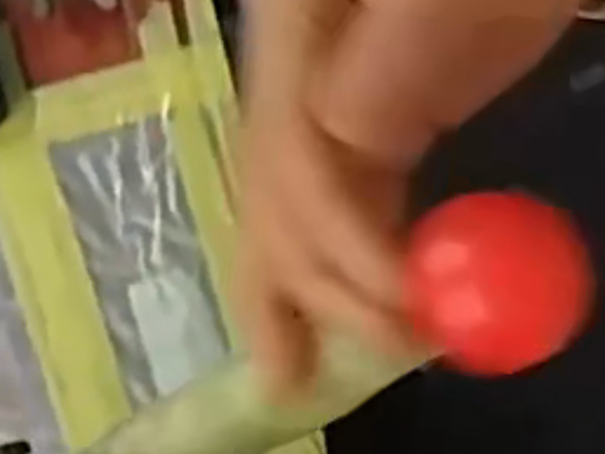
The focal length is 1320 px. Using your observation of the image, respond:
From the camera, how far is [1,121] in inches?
25.72

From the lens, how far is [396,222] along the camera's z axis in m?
0.264

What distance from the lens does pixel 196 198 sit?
63.6cm

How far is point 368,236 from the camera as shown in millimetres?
263

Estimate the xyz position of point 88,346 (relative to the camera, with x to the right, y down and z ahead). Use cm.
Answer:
(-10.0, 5.6, 62.4)

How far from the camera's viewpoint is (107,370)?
2.032 ft

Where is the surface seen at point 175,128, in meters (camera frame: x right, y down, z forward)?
(-0.061, -0.048, 0.643)

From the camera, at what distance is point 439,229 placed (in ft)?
0.868

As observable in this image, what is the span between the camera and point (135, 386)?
618 millimetres

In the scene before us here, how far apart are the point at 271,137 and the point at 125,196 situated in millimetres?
372

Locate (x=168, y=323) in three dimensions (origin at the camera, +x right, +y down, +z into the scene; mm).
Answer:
(-63, 45, 624)

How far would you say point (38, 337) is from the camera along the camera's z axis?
2.058 feet

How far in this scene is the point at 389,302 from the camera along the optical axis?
0.263 meters

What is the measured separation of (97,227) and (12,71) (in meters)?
0.093
